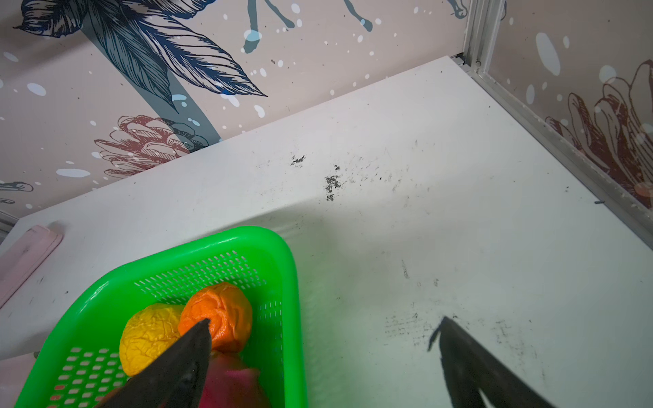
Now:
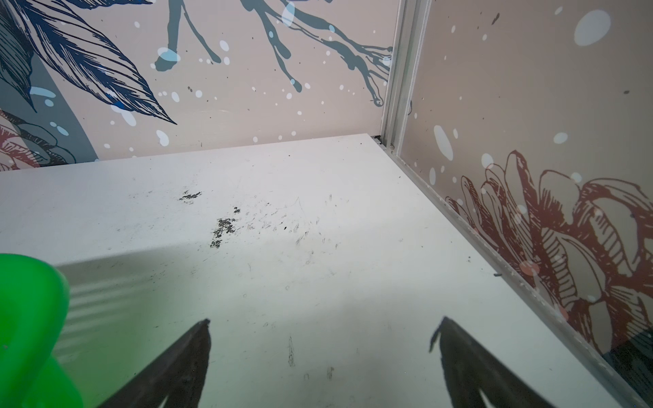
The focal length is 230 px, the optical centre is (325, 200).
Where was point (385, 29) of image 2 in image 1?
out of view
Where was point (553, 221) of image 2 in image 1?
out of view
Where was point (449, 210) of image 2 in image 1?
[549, 132]
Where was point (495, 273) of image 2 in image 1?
[596, 201]
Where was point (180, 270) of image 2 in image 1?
[313, 219]
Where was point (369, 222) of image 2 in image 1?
[458, 163]
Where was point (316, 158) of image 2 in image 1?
[395, 102]
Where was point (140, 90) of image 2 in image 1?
[237, 75]
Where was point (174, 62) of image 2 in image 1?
[258, 41]
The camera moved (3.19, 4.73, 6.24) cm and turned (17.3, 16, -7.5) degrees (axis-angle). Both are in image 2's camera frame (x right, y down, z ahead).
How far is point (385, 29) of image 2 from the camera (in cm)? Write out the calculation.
Match in image 1: out of view, so can't triangulate
Estimated depth ≈ 41.7 cm
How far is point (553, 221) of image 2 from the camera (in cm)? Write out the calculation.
Match in image 1: out of view, so can't triangulate
Estimated depth ≈ 24.2 cm
